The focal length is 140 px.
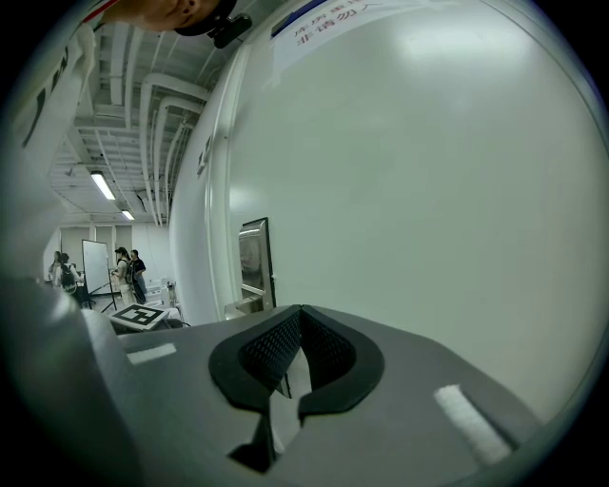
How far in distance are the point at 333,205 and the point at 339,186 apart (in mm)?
18

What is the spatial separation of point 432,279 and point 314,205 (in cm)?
11.6

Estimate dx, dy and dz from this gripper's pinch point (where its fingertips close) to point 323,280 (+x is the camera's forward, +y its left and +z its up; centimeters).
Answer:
(3.0, -2.5, 1.4)

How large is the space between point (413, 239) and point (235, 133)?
1.212 feet

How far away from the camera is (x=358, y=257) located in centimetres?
11.3

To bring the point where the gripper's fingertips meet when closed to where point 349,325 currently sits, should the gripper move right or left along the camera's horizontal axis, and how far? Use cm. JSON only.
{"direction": "right", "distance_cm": 3.4}

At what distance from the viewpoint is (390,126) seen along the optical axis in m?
0.087

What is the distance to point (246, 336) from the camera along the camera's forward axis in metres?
0.066

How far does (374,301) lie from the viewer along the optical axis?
0.105m

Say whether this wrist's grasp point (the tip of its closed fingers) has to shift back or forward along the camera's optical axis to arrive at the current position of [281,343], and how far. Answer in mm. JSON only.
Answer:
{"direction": "back", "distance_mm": 27}

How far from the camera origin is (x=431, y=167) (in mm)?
74

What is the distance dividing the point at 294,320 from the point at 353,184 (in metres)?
0.115

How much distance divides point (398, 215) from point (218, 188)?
1.130 ft

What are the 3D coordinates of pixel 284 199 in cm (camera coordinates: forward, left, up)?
(16.5, 2.4, 4.8)

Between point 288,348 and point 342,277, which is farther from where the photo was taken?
point 342,277

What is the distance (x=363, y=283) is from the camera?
11.2cm

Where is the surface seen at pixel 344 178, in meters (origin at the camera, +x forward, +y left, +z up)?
(0.116, -0.035, 0.053)

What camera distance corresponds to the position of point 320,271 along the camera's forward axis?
0.454ft

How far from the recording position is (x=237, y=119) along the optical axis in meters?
0.257

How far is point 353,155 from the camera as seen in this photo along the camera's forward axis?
110mm

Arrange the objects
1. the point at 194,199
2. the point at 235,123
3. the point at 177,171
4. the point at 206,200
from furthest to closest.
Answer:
the point at 177,171, the point at 194,199, the point at 206,200, the point at 235,123

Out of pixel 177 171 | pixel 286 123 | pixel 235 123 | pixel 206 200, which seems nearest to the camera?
pixel 286 123

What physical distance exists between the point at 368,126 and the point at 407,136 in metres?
0.034

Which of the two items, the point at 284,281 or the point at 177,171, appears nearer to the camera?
the point at 284,281

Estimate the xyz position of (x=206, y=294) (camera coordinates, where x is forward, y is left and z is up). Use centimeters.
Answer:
(43.8, 34.8, -19.4)

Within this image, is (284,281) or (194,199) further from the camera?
(194,199)

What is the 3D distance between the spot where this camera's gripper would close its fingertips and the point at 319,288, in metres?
0.040
